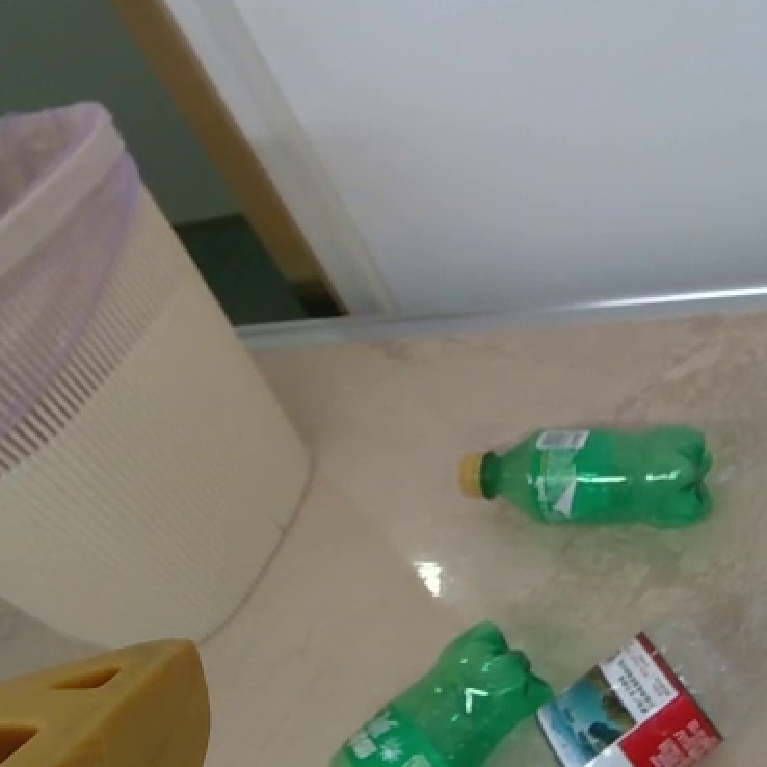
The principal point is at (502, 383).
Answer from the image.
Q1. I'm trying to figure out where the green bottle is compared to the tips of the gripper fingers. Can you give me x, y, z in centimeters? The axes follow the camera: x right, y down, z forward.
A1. (5.2, 2.0, 39.5)

